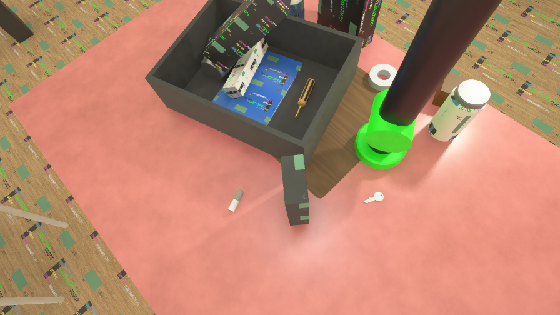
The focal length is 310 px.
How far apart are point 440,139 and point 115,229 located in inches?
29.64

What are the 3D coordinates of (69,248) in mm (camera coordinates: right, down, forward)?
(-1126, 486, 1636)

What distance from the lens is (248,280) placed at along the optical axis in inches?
24.24

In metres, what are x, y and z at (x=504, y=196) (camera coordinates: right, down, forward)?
(0.469, 0.082, 0.641)

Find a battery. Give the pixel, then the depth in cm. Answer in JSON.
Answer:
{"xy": [235, 200], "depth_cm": 67.0}

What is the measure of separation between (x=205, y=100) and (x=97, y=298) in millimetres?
1413

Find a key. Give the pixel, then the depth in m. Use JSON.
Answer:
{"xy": [375, 197], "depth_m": 0.659}

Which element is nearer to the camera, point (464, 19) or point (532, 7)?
point (464, 19)

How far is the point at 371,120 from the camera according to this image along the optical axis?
1.924ft

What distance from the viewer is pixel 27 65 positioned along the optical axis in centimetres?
219.5

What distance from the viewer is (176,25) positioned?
3.011ft

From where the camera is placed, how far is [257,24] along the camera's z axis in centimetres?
62.9

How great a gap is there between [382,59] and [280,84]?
277mm

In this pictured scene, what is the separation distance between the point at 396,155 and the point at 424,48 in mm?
308

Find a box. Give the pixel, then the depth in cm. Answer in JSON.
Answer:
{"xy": [245, 70], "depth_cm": 74.3}

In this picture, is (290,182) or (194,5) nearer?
(290,182)

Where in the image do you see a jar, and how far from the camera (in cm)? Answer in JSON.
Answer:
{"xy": [459, 109], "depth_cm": 58.8}

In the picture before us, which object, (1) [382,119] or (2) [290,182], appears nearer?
(2) [290,182]

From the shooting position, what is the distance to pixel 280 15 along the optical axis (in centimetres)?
60.7

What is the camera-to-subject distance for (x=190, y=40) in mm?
761

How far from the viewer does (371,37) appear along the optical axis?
2.670 feet
